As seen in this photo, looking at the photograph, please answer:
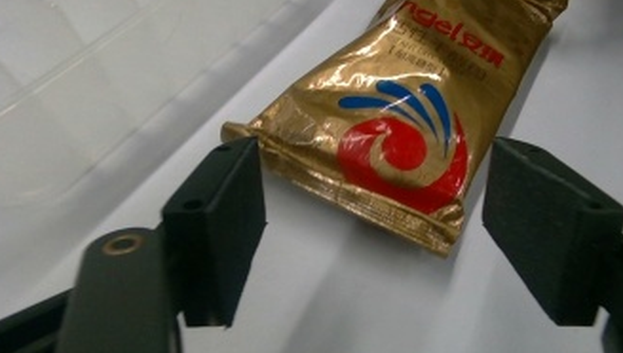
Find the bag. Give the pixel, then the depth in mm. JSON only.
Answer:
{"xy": [418, 103], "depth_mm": 162}

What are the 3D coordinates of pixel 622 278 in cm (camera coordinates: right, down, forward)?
(5.5, 1.8, 6.8)

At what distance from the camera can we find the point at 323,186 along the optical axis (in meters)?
0.152

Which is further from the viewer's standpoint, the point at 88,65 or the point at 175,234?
the point at 88,65

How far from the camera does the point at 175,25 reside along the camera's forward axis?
0.182 meters

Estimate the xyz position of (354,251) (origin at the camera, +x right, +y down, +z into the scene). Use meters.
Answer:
(0.017, 0.028, 0.155)

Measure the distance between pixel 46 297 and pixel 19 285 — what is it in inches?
0.45

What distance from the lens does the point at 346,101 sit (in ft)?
0.542

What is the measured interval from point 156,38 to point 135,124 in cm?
4.0

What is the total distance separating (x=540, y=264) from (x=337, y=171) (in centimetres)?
8.2

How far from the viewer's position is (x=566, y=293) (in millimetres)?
77

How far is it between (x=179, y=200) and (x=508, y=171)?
73mm

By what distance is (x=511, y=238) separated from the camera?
0.309ft

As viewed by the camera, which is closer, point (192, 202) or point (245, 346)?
point (192, 202)

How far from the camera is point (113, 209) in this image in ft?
0.565

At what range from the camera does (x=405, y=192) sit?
0.145 m

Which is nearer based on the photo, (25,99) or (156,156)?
(25,99)

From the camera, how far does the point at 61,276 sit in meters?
0.156
